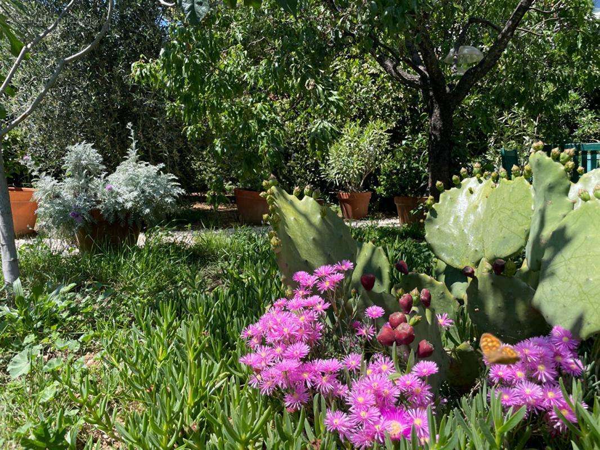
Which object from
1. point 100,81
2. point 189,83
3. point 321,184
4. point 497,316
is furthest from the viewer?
point 321,184

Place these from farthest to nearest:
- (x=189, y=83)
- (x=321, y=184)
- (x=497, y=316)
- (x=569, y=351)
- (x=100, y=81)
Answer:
(x=321, y=184)
(x=100, y=81)
(x=189, y=83)
(x=497, y=316)
(x=569, y=351)

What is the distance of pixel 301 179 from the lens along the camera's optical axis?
7.29 metres

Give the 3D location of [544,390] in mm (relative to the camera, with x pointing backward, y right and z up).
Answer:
(-976, 516, -350)

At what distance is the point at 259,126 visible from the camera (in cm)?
377

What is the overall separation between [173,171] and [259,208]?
62.0 inches

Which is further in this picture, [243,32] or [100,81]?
[100,81]

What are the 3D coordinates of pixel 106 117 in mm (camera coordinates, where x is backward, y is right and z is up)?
(-6316, -2648, 1464)

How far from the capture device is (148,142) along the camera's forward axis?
6.57m

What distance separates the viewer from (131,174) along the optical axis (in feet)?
13.3

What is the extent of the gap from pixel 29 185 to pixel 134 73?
390 centimetres

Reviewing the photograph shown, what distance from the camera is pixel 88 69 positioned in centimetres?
611

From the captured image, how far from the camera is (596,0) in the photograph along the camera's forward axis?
5598 millimetres

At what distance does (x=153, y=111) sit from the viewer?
21.3 feet

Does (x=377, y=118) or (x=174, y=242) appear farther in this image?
(x=377, y=118)

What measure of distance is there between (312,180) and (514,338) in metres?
6.16

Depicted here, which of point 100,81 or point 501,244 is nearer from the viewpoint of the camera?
point 501,244

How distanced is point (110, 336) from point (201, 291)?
1.69 ft

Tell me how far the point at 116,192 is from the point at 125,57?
3077mm

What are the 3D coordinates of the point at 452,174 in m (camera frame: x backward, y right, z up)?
(-6.67, 2.20, 0.73)

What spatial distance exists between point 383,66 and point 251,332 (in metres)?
3.82

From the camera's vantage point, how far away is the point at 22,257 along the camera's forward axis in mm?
3246

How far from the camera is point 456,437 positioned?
85 centimetres
